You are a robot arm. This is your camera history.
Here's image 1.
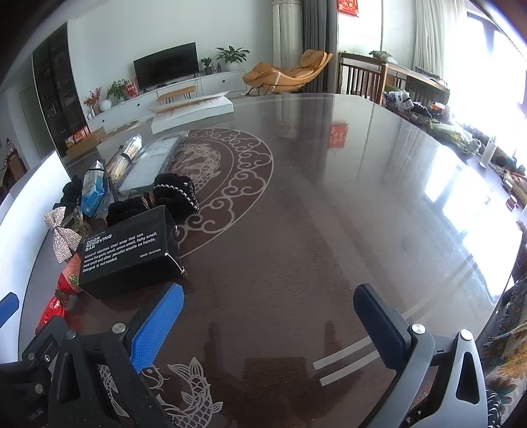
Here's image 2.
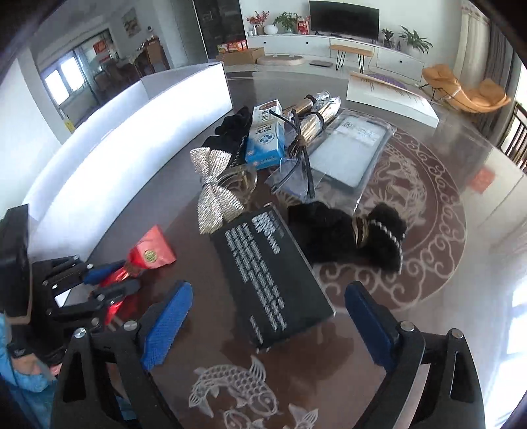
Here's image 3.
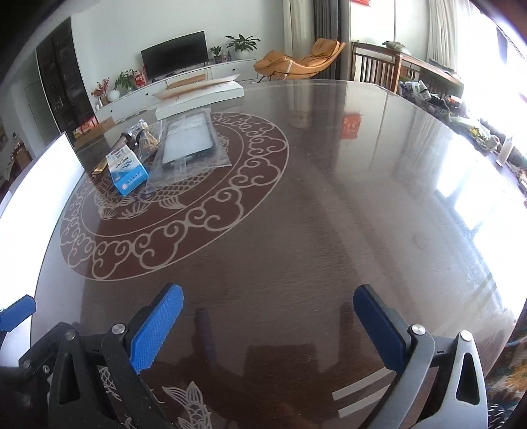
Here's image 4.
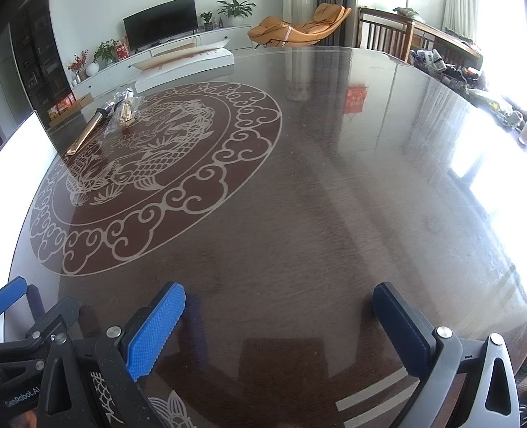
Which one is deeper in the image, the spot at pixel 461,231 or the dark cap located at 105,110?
The dark cap located at 105,110
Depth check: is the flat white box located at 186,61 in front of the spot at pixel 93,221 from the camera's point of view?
No
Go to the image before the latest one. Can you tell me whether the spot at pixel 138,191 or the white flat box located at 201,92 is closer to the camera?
The spot at pixel 138,191
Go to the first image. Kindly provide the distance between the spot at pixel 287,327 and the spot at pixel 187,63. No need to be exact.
3135 millimetres
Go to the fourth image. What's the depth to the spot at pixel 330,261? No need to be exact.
125 millimetres
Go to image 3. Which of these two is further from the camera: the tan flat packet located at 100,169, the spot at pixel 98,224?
The tan flat packet located at 100,169
